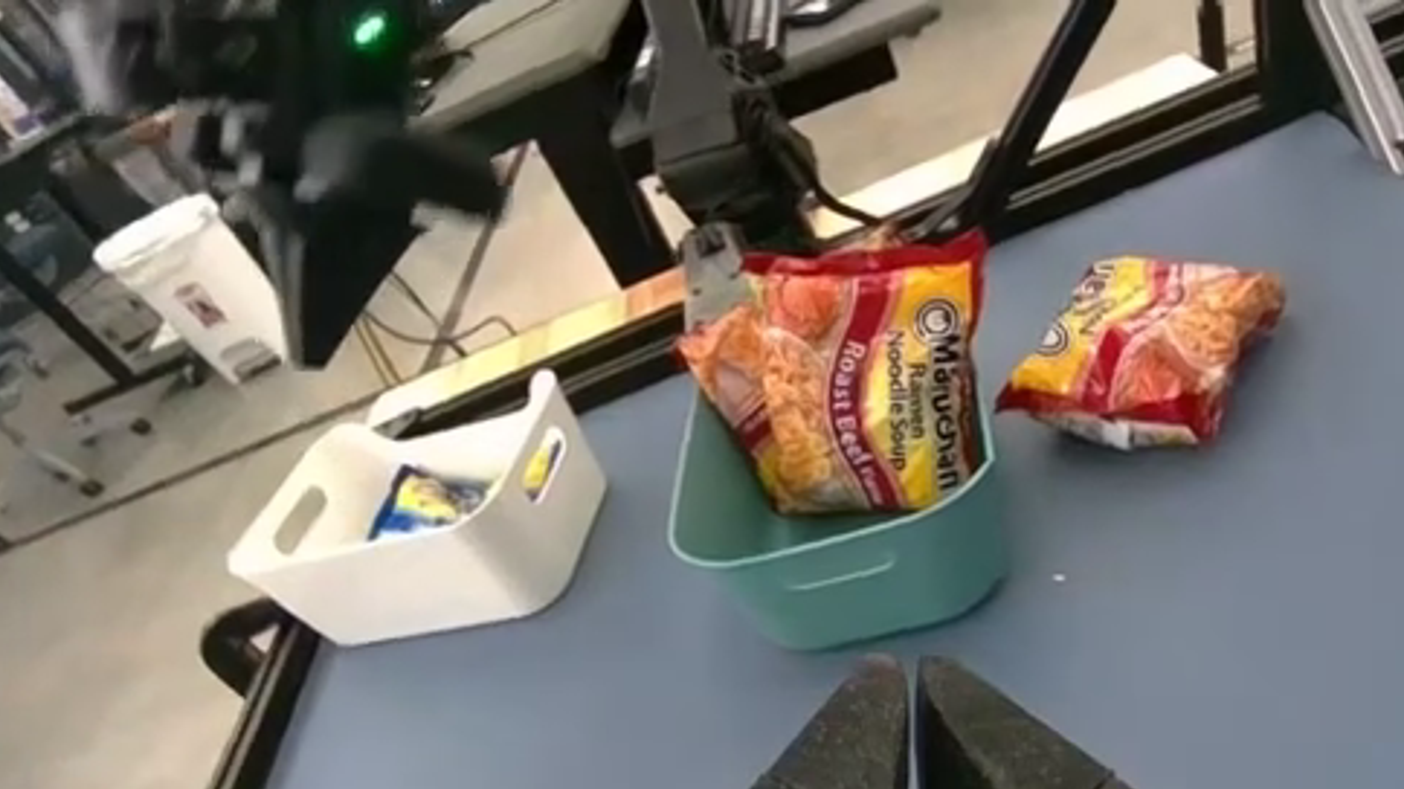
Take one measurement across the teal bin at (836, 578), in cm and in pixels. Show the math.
Physical span ≈ 14.8 cm
Opposite edges: (671, 517), (1003, 537)
Apparent span = sqrt((1003 - 671)^2 + (537 - 517)^2) = 333 px
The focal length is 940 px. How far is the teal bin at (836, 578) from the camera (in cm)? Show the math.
Distance = focal length * physical span / apparent span = 940 * 14.8 / 333 = 41.8 cm
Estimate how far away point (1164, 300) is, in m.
0.460
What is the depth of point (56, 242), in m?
3.789
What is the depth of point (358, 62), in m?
0.355
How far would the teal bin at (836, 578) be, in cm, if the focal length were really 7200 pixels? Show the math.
Distance = focal length * physical span / apparent span = 7200 * 14.8 / 333 = 320.0 cm
